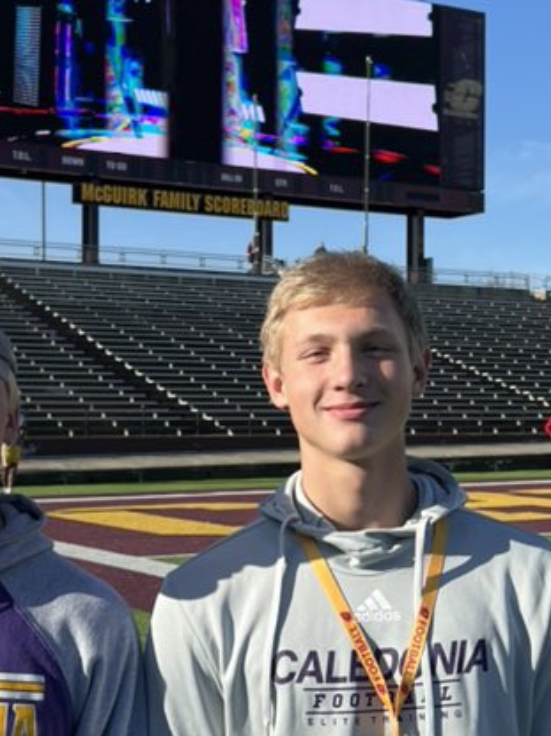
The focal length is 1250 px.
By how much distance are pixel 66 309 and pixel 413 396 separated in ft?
123

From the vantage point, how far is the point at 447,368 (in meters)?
39.8

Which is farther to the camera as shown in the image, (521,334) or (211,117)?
(521,334)

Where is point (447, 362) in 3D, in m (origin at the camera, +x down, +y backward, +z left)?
(-0.18, -40.40, -5.45)

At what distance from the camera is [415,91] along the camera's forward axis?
41684 millimetres

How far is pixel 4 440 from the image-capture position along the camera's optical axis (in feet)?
6.37

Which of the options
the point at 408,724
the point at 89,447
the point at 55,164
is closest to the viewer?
the point at 408,724

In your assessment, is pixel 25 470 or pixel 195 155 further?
pixel 195 155

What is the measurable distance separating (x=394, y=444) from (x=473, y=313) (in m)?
46.5

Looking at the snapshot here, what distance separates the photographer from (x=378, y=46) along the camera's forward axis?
40898 mm

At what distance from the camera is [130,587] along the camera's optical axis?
10507 millimetres

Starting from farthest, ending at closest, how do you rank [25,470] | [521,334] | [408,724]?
1. [521,334]
2. [25,470]
3. [408,724]

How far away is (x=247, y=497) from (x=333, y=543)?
18.4 m

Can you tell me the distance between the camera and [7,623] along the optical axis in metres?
1.72

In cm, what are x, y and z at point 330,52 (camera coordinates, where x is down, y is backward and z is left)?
(-1009, -4012, -172)

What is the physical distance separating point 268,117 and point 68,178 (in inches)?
268

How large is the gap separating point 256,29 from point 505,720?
1522 inches

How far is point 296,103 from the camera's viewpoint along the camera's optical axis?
39318mm

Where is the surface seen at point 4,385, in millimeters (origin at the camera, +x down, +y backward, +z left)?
(26, -1883, 415)

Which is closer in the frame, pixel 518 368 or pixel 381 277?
pixel 381 277

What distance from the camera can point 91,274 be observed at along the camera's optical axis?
42.6 m

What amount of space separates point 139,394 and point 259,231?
11474 millimetres

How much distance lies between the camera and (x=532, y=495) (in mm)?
20539
